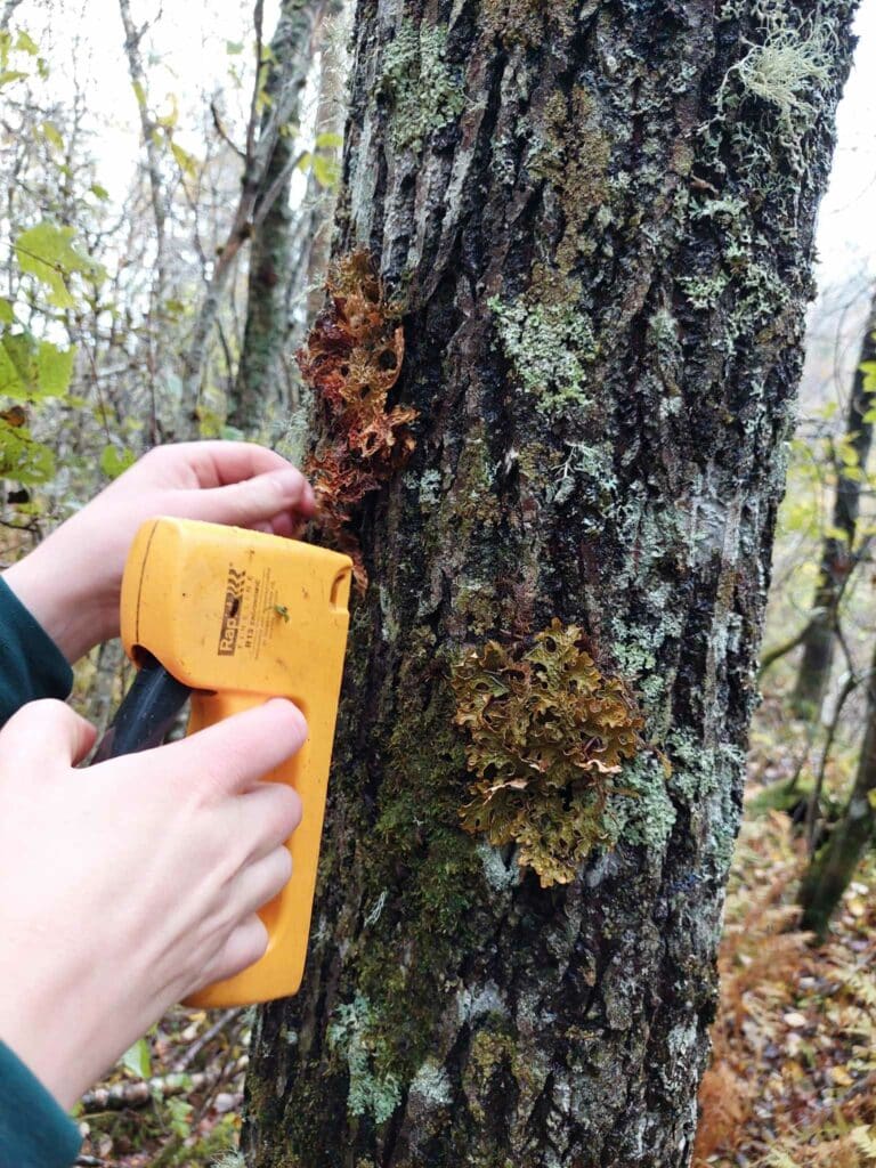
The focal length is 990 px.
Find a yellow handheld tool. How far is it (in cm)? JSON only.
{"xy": [235, 666], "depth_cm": 39.7}
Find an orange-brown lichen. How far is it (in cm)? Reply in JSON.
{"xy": [354, 398], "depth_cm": 43.5}
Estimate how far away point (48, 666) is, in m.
0.474
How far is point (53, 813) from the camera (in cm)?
32.9
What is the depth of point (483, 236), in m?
0.415
